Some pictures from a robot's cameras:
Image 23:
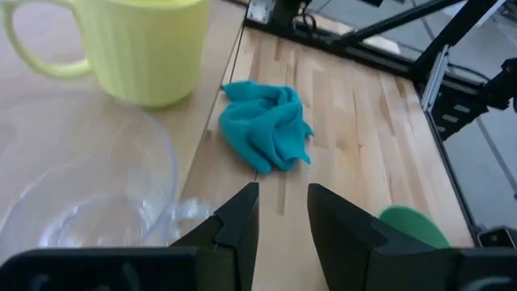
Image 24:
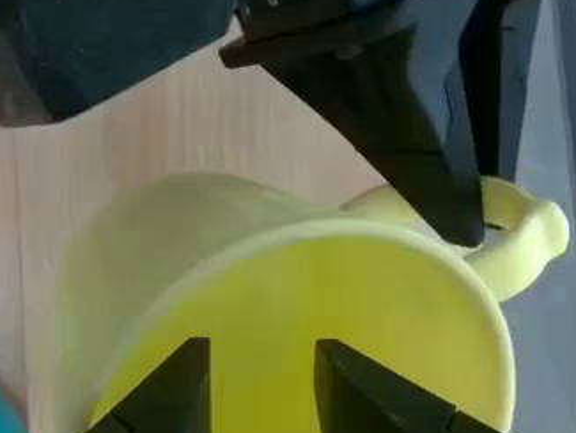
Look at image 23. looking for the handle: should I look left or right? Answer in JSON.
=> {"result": "left"}
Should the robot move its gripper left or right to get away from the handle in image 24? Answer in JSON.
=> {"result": "left"}
